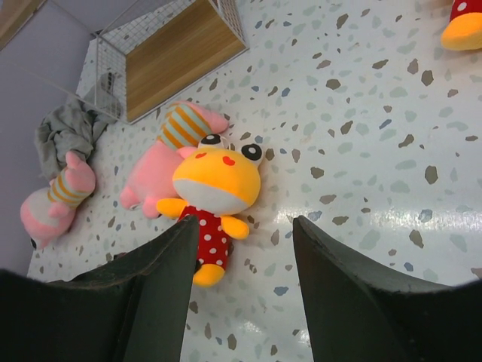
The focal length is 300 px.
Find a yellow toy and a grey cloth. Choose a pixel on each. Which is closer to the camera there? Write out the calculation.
Yellow toy: at (216, 181), depth ~ 35.6 cm
Grey cloth: at (74, 126), depth ~ 64.4 cm
Depths: 35.6 < 64.4
Answer: yellow toy
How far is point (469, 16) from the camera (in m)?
0.29
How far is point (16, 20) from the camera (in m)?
0.39
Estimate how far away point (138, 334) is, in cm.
6.9
